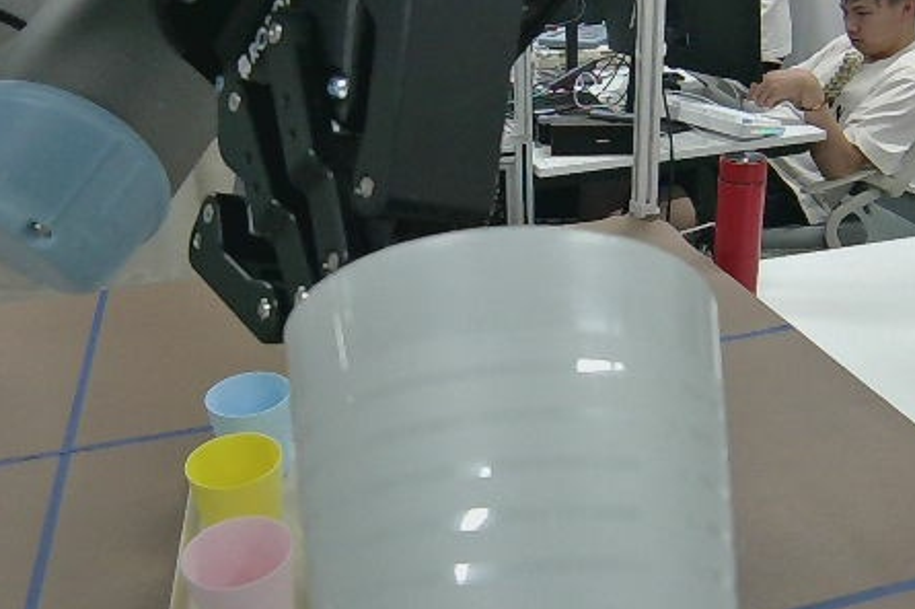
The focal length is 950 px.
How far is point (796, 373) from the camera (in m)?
1.01
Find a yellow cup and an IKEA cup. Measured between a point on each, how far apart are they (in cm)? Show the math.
Yellow cup: at (233, 470), depth ≈ 78.7 cm
IKEA cup: at (247, 402), depth ≈ 86.2 cm
Difference across the image ≈ 4.7 cm
Depth difference = 86.2 - 78.7 = 7.5 cm
Straight-line distance = sqrt(difference across the image^2 + depth difference^2) = sqrt(4.7^2 + 7.5^2) = 8.9 cm
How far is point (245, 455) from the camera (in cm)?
78.8
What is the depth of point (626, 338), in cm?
15.2
